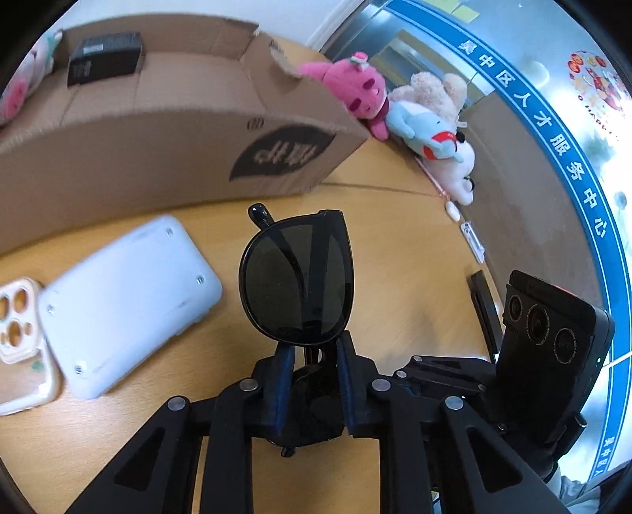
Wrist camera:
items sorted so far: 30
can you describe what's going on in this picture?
a black gripper is over a wooden table with a cardboard box, a pale blue case, a phone case and some plush toys around it.
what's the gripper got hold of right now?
a pair of black sunglasses
In this picture, how far from the camera is the table at pixel column 395, row 245? Answer in centimetres.
roughly 29.1 centimetres
distance camera the open cardboard box at pixel column 166, row 131
Answer in centimetres.
roughly 8.4 centimetres
Say which is nearer to the lens: the spot at pixel column 421, row 202 or the spot at pixel column 133, row 138.
the spot at pixel column 133, row 138
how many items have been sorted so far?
30 items
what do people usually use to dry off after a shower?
a towel
Give me the depth of the spot at pixel column 240, row 311. Answer in centimetres.
roughly 15.2 centimetres
